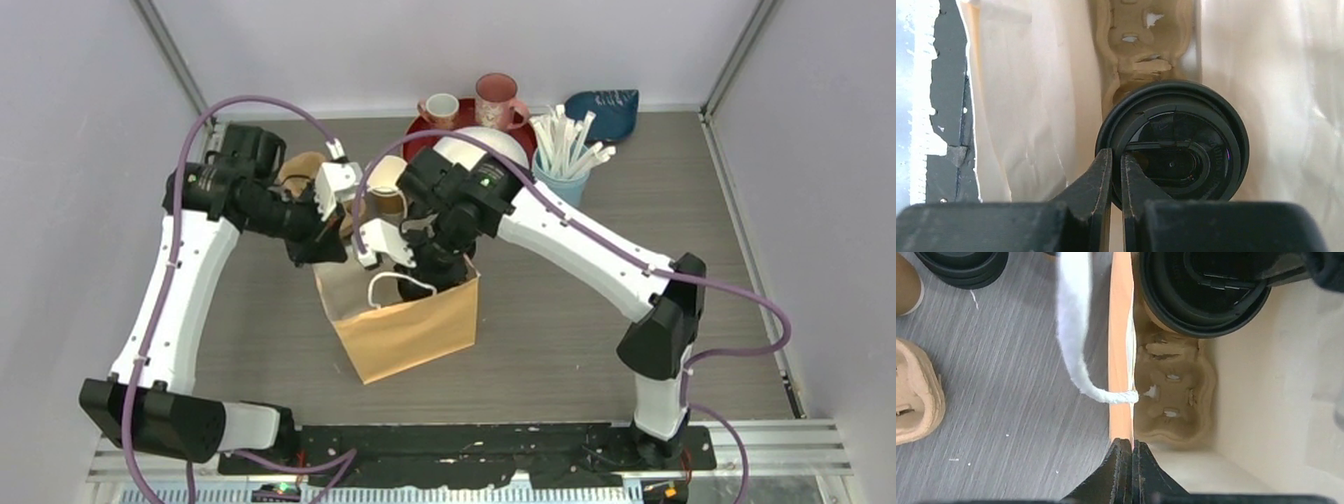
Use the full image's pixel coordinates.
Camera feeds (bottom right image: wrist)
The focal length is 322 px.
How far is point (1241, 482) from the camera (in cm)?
25.0
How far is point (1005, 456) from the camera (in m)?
0.38
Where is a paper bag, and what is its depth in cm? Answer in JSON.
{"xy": [1268, 406], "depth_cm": 23.7}
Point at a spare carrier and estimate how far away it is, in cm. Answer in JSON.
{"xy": [904, 394], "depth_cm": 33.7}
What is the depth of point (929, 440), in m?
0.37
